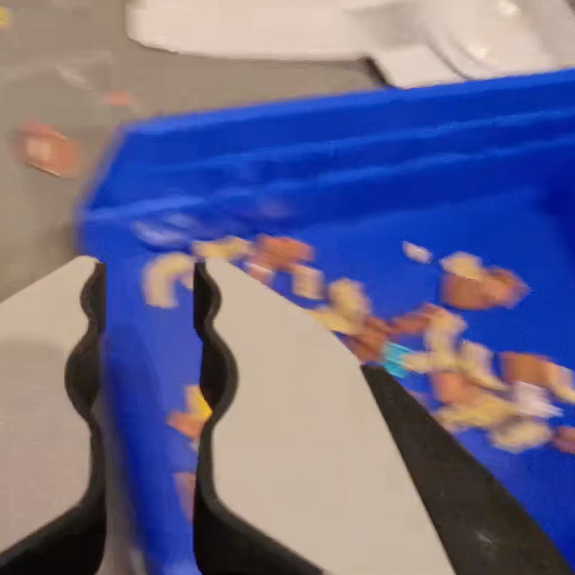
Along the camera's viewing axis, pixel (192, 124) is 20.1 cm out.
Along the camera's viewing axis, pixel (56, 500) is 6.6 cm out.
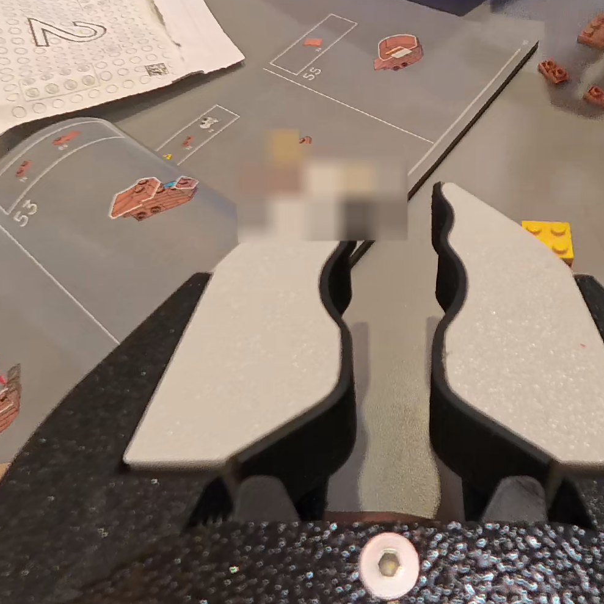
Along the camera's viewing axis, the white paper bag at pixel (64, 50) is 30.0 cm out.
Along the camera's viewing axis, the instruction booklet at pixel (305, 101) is 24.8 cm out.
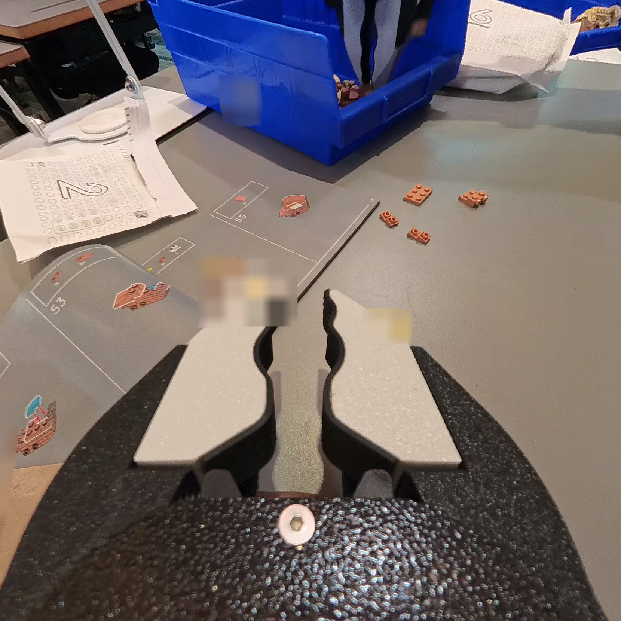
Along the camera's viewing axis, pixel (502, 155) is 31.1 cm out.
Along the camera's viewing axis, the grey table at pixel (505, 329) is 19.5 cm out.
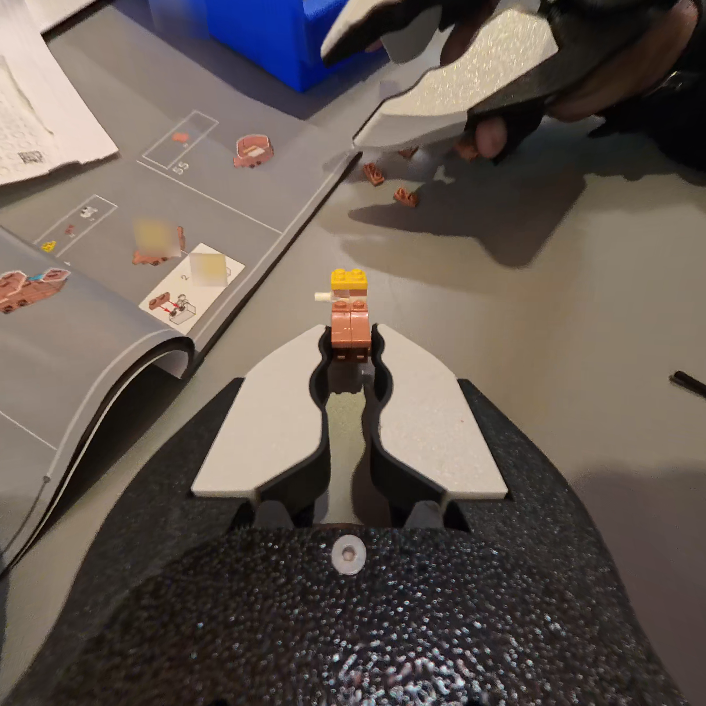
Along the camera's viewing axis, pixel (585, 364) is 16.6 cm out.
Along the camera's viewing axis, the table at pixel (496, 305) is 17.6 cm out.
